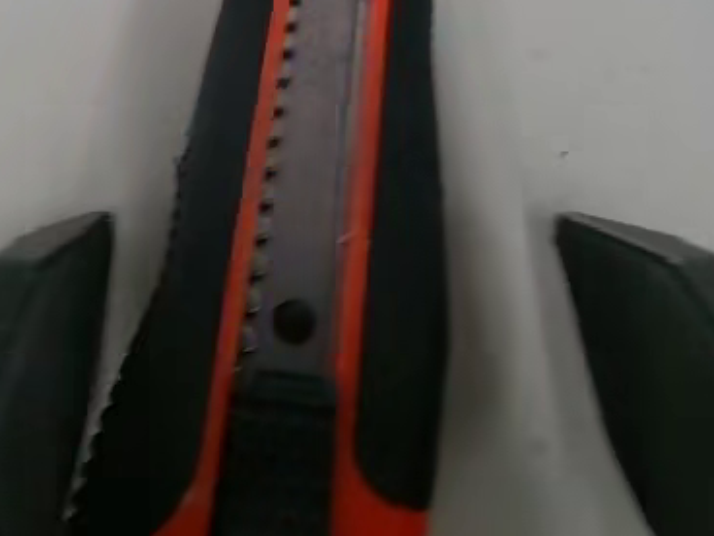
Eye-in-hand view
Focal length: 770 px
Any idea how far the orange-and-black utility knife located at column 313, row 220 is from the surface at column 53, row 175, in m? 0.039
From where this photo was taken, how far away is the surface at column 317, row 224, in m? 0.091
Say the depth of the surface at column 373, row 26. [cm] 9.9
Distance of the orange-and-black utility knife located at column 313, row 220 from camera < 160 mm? yes
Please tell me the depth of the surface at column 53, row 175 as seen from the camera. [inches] 4.0
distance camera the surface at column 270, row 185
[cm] 9.2
